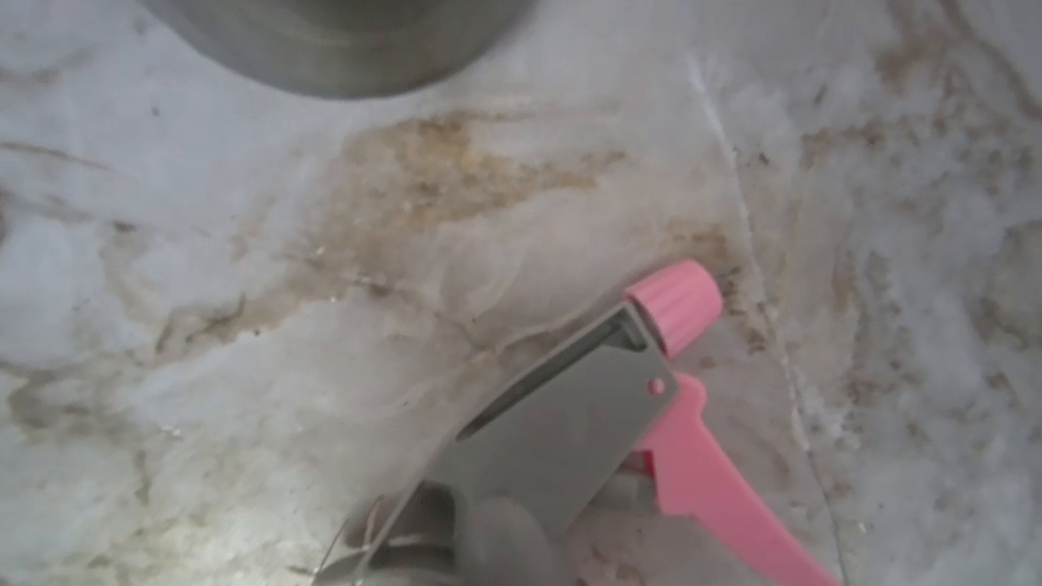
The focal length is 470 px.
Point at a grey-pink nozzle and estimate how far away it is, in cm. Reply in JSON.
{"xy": [679, 300], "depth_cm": 9.5}
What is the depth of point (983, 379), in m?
0.12
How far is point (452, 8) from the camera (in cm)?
8.9
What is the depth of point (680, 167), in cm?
10.1
